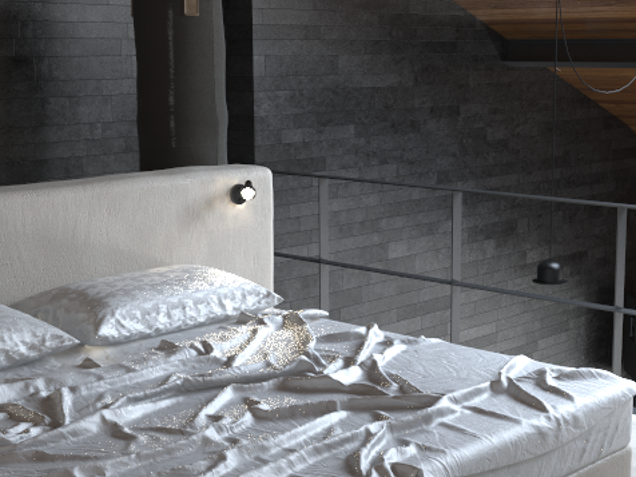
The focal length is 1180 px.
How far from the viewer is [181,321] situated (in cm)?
411

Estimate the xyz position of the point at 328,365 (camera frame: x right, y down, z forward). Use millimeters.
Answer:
(31, 384, 3575)

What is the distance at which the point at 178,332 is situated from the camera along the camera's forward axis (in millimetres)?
4127

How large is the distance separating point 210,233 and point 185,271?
47cm

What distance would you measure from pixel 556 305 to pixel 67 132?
4.59 metres

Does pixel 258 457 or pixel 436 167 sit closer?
pixel 258 457

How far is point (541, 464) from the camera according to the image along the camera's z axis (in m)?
3.13

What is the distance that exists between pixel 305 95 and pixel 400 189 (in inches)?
42.2

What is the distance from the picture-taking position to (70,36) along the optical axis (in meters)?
6.02

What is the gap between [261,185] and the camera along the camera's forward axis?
4.97m

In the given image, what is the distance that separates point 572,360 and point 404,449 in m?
6.92

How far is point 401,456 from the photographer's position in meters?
2.82

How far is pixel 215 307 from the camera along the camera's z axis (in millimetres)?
4227

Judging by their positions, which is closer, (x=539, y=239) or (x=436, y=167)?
(x=436, y=167)

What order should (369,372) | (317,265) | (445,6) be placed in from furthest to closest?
(445,6)
(317,265)
(369,372)

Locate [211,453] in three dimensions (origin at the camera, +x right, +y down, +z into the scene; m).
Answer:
(-0.26, 0.52, 2.87)

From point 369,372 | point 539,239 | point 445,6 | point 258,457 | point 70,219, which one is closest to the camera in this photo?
point 258,457

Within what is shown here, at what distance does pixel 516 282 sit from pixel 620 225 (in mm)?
3566

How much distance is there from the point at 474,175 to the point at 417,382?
4964 mm

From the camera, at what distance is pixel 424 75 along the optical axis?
7767 mm

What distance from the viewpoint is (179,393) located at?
3.38 m

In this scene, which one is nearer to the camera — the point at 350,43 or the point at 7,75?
the point at 7,75

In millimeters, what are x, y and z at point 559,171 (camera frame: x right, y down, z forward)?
(1857, -514, 9055)
